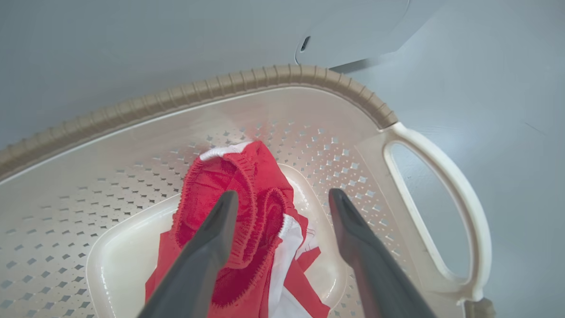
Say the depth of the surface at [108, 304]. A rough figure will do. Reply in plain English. 186 millimetres from the camera.
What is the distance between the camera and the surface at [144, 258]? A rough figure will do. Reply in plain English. Estimated at 205 millimetres.
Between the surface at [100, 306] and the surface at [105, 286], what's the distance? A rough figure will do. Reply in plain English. I'd say 16 millimetres.
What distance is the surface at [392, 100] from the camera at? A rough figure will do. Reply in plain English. The camera is 363 millimetres from the surface at [392, 100].
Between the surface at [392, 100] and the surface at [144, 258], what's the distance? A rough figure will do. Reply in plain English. 382 millimetres
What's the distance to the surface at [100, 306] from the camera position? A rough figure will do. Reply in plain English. The camera is 181 millimetres from the surface at [100, 306].
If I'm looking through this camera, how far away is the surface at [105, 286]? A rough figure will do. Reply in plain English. 189 millimetres or so.
